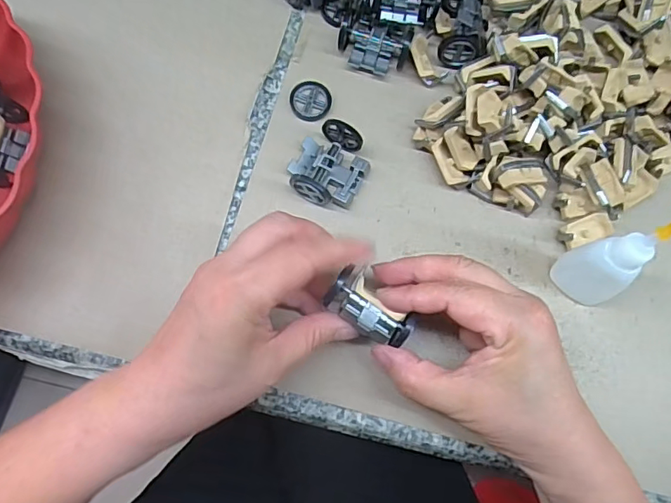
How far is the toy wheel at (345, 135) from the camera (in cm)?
32.1
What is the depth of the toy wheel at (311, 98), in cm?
33.7
